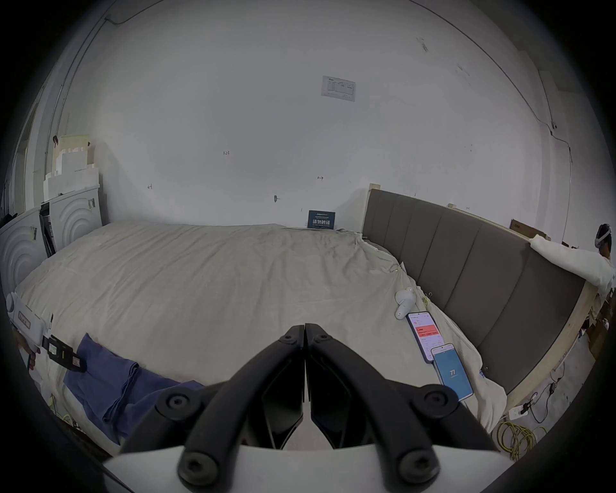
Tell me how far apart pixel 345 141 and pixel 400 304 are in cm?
100.5

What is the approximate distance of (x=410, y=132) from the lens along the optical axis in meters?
1.01

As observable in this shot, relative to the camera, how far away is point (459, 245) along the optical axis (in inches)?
15.56

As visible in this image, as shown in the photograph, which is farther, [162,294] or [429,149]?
[429,149]

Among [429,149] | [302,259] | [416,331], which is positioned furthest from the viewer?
[429,149]

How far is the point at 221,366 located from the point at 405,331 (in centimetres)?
43.3

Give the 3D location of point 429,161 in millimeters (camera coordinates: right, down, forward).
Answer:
(931, -654, 1101)

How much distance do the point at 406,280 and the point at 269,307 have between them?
0.46 metres

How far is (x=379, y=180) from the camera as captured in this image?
3.720ft

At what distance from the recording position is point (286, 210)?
3.787 feet

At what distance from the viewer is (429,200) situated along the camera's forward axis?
1.22 meters

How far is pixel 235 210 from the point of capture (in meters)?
1.11

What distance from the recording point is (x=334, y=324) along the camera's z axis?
0.41 m

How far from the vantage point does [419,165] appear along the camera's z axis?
1.11 m

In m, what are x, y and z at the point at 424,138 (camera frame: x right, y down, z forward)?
(0.867, -0.810, 1.028)

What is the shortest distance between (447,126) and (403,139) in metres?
0.52

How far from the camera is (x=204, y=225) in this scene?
112.2cm

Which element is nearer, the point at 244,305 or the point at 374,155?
the point at 244,305

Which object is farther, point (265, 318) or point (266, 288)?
point (266, 288)

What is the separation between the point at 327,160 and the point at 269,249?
685mm

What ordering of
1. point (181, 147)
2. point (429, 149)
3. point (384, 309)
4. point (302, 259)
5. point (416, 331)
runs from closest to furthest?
point (416, 331)
point (384, 309)
point (302, 259)
point (181, 147)
point (429, 149)

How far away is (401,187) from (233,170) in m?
1.15

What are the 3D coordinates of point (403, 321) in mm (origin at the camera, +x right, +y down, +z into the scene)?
(257, 203, 427)
